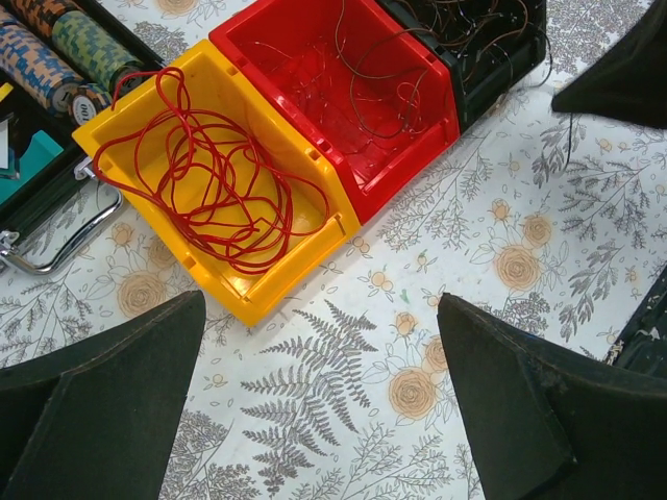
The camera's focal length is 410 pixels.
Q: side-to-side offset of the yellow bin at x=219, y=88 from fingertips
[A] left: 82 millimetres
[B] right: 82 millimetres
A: A
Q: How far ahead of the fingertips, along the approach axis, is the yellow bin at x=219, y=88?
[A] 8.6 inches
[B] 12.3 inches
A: A
